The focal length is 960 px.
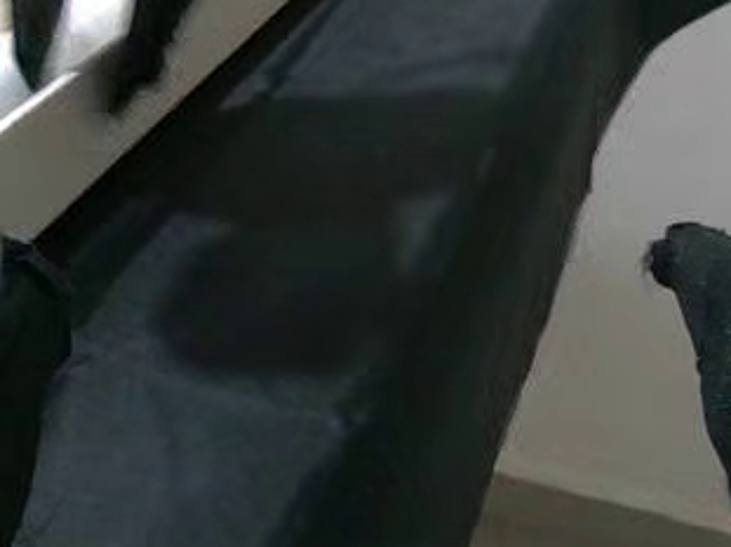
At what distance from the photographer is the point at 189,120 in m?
0.30

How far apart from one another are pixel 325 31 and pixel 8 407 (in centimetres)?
29.2

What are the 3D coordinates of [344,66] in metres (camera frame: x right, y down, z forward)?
(-0.008, -0.073, 0.335)

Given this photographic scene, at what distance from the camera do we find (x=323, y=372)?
221 millimetres

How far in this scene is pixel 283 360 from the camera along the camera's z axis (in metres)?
0.22

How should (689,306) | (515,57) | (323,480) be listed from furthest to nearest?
(515,57) > (323,480) > (689,306)

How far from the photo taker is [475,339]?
0.862ft

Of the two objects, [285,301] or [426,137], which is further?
[426,137]

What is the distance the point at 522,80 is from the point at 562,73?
0.03 metres

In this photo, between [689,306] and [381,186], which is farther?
[381,186]

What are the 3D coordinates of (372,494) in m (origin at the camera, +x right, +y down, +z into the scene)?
(0.001, 0.046, 0.207)

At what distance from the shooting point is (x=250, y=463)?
0.20 m

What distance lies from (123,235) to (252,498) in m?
0.09

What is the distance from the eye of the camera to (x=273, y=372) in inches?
8.67

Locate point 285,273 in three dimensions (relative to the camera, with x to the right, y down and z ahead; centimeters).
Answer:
(-2.1, 0.0, 24.6)

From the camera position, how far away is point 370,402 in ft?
0.71

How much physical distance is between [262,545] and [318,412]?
0.04 meters

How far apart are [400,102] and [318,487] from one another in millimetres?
156

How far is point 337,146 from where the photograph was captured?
29.4 centimetres

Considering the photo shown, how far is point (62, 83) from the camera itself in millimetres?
232

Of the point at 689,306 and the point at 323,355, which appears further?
the point at 323,355

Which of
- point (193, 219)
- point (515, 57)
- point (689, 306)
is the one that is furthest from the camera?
point (515, 57)

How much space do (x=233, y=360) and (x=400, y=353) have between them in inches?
1.54
